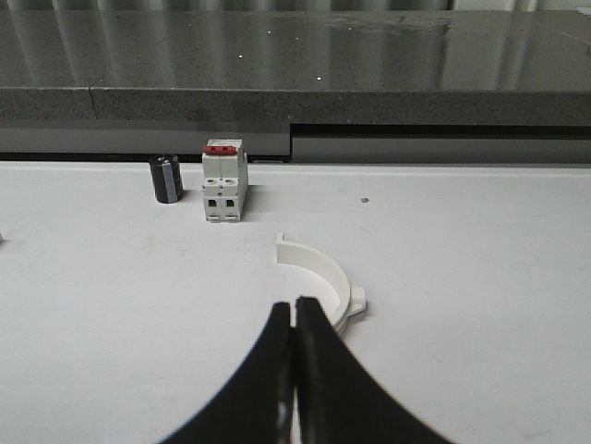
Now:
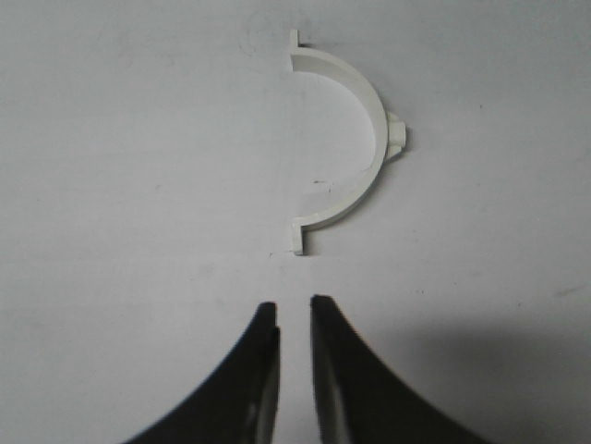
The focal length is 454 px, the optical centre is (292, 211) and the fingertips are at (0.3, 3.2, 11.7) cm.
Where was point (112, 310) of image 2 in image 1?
[62, 430]
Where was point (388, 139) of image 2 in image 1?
[351, 297]
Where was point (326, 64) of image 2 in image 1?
[304, 252]
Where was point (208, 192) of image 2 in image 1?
[188, 336]
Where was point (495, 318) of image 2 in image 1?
out of view
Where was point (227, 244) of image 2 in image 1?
[195, 378]
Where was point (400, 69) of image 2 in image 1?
[361, 267]
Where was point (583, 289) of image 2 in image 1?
[548, 432]
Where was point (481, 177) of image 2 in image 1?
[432, 337]
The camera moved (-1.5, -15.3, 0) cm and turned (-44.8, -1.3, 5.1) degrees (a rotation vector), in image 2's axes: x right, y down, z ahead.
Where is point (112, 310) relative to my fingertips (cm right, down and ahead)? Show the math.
Match in image 1: (62, 430)
Lens distortion: small
With the camera's turn undone = (62, 430) rotated by (44.8, 1.3, -5.1) degrees = (92, 73)
Parallax in y = 73 − 310 = -237 px
Pixels from centre = 73 − 211 = -138 px
Depth = (focal length × move down − pixels from centre × move ahead) / parallax = (454 × (-15.3) − (-138) × 0) / (-237) = (-6946.2 − 0) / (-237) = -6946.2 / (-237) = 29.3 cm
Right of the camera = (x − centre x) × depth / focal length = (112 − 292) × 29.3 / 454 = -11.6 cm
Down from the camera = (y − centre y) × depth / focal length = (310 − 211) × 29.3 / 454 = 6.4 cm
From the fingertips = (right, down, depth) − fingertips = (-11.6, 6.4, 29.3) − (0.3, 3.2, 11.7) = (-11.9, 3.2, 17.6) cm
Would closing now pinch that exact spot? no
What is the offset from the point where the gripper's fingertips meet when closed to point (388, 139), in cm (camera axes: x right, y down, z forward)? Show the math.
Match in image 1: (351, 297)
Lens distortion: small
With the camera's turn undone = (351, 297) rotated by (44.8, 1.3, -5.1) degrees = (365, -104)
Parallax in y = -104 − 139 = -243 px
Pixels from centre = -104 − 211 = -315 px
Depth = (focal length × move down − pixels from centre × move ahead) / parallax = (454 × (-15.3) − (-315) × 0) / (-243) = (-6946.2 − 0) / (-243) = -6946.2 / (-243) = 28.6 cm
Right of the camera = (x − centre x) × depth / focal length = (388 − 292) × 28.6 / 454 = 6.0 cm
Down from the camera = (y − centre y) × depth / focal length = (139 − 211) × 28.6 / 454 = -4.5 cm
From the fingertips = (right, down, depth) − fingertips = (6.0, -4.5, 28.6) − (0.3, 3.2, 11.7) = (5.7, -7.7, 16.9) cm
Would closing now pinch that exact spot? no
